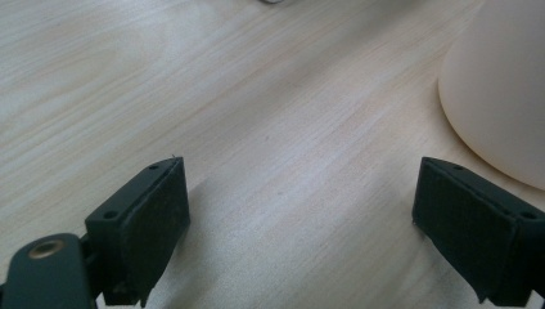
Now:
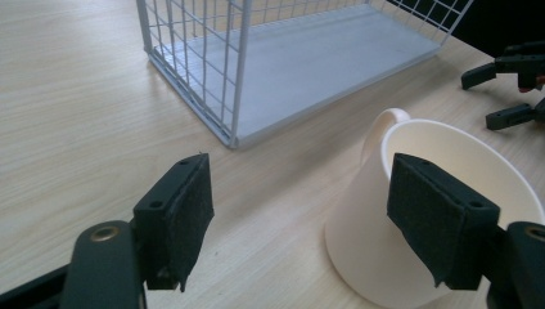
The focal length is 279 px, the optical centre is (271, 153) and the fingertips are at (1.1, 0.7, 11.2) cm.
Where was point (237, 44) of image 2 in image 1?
out of view
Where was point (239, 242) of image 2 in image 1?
[301, 119]
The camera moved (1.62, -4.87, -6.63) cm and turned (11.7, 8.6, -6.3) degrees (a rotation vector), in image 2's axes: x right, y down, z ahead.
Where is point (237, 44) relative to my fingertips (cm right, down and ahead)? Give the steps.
Match in image 1: out of view, so can't triangulate
Estimated depth ~ 32.0 cm
Right of the camera = (x - centre x) * depth / focal length = (237 - 271) * 32.0 / 279 = -3.9 cm
Down from the camera = (y - centre y) * depth / focal length = (44 - 153) * 32.0 / 279 = -12.5 cm
Offset = (right, down, depth) - fingertips = (-3.9, -12.5, 32.0) - (1.1, 0.7, 11.2) = (-5.0, -13.2, 20.8) cm
Between the fingers? no
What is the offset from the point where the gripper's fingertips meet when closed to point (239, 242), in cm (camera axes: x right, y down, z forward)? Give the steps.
Match in image 1: (301, 119)
Lens distortion: small
Without the rotation = (301, 119) rotated by (-11.7, -8.6, 6.3) degrees = (259, 177)
Shift in y = 177 - 242 = -65 px
Pixels from centre = 177 - 153 = 24 px
Depth = (focal length * move down - pixels from centre * move ahead) / shift = (279 * (-4.87) - 24 * (-6.63)) / (-65) = (-1358.73 - (-159.12)) / (-65) = -1199.61 / (-65) = 18.5 cm
Right of the camera = (x - centre x) * depth / focal length = (239 - 271) * 18.5 / 279 = -2.1 cm
Down from the camera = (y - centre y) * depth / focal length = (242 - 153) * 18.5 / 279 = 5.9 cm
Offset = (right, down, depth) - fingertips = (-2.1, 5.9, 18.5) - (1.1, 0.7, 11.2) = (-3.2, 5.2, 7.3) cm
Between the fingers? no
